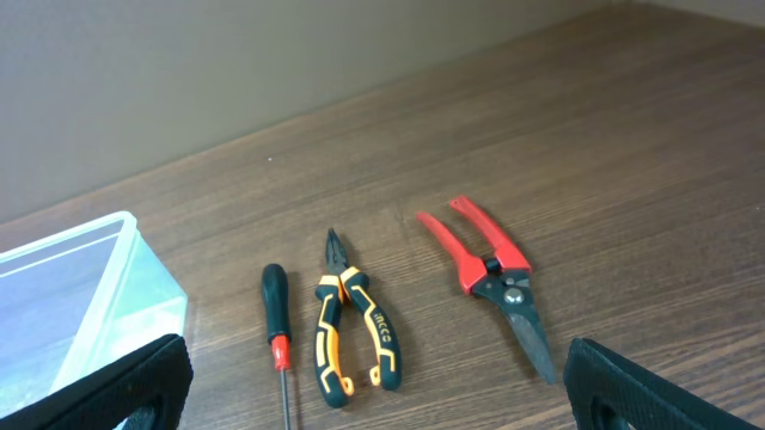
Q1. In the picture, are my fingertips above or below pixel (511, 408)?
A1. The fingertips appear above pixel (511, 408) in the picture.

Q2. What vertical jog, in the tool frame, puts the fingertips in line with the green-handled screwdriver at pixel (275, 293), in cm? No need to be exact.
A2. Go 12 centimetres down.

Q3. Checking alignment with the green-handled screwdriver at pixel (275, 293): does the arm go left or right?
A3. My answer: left.

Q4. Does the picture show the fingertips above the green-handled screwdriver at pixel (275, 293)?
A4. No.

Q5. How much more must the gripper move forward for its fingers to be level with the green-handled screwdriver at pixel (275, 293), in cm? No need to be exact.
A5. Still 18 centimetres.

